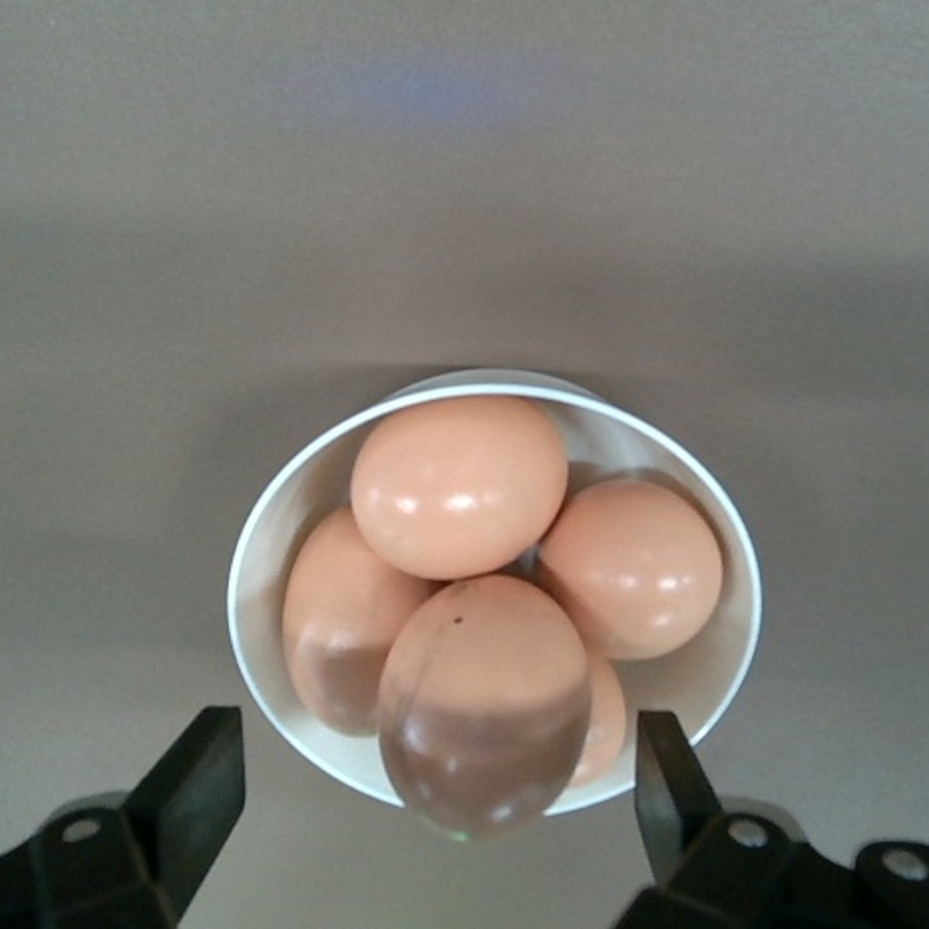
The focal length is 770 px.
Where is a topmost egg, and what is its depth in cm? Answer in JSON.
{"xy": [482, 701], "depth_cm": 14.4}
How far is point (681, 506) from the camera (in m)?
0.169
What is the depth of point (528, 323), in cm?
19.1
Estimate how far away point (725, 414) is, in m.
0.201
